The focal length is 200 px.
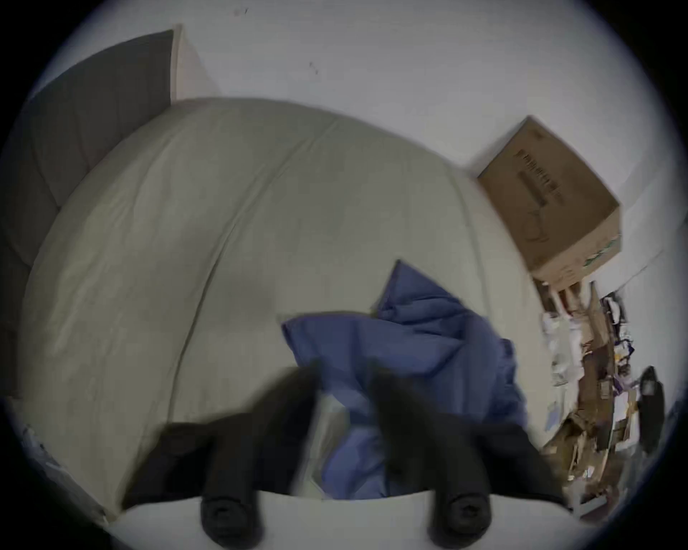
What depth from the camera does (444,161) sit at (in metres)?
0.71

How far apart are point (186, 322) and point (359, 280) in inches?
8.97

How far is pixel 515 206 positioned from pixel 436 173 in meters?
0.44

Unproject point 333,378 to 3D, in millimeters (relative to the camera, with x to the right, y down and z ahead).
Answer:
(-12, 111, 202)

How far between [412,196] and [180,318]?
1.633 feet

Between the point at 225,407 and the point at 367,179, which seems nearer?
the point at 225,407

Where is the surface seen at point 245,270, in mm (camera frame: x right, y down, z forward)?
(-122, -7, 233)

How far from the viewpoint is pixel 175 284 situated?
19.2cm

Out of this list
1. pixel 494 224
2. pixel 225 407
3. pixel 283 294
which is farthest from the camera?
pixel 494 224

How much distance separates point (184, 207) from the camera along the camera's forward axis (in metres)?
0.24

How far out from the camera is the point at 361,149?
480 mm

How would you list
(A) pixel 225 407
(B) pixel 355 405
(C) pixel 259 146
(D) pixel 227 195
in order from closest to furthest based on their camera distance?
(A) pixel 225 407 → (B) pixel 355 405 → (D) pixel 227 195 → (C) pixel 259 146

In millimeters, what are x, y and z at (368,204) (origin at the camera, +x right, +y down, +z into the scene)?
(46, -134, 369)

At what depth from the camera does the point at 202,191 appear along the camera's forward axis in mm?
263

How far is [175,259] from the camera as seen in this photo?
204 mm

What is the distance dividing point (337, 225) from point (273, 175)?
15.6 centimetres

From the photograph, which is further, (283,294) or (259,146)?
(259,146)

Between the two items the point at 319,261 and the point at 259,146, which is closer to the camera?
the point at 319,261

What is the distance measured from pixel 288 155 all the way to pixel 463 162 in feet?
2.95

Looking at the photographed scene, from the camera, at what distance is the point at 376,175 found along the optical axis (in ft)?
1.42

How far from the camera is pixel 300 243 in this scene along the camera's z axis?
0.28 metres

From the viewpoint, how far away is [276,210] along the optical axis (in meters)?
0.29

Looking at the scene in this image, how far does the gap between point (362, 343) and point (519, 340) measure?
1.425 feet
